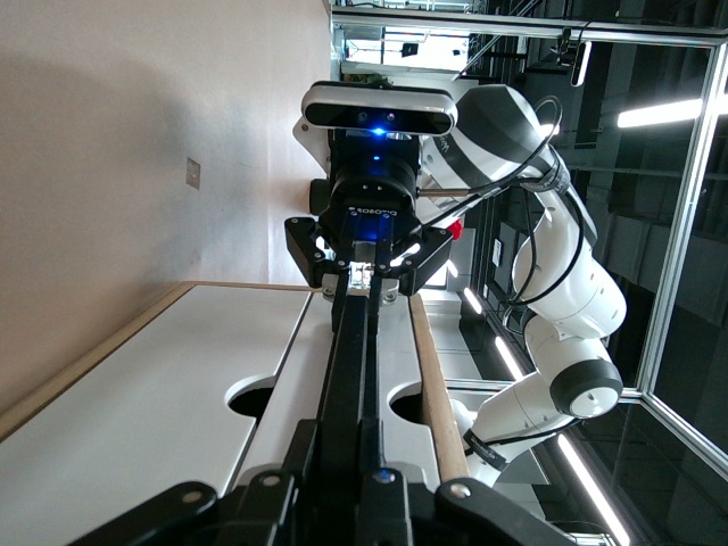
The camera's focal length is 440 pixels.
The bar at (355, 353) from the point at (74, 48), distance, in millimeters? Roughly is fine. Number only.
216
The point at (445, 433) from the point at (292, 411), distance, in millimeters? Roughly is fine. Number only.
73
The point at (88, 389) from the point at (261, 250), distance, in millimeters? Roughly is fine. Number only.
432
